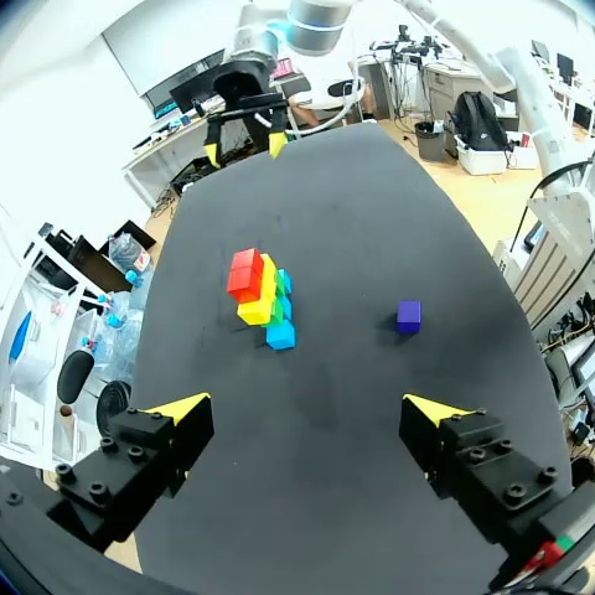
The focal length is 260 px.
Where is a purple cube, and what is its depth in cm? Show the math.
Pixel: (410, 316)
Opposite edges: (408, 300), (408, 334)
Size in pixels = 334 − 300 = 34 px
Actual size ≈ 4.3 cm
Depth = focal length × actual size / size in pixels = 260 × 4.3 / 34 = 32.9 cm
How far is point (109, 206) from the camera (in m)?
1.986
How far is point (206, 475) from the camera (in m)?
0.296
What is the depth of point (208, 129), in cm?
33.7
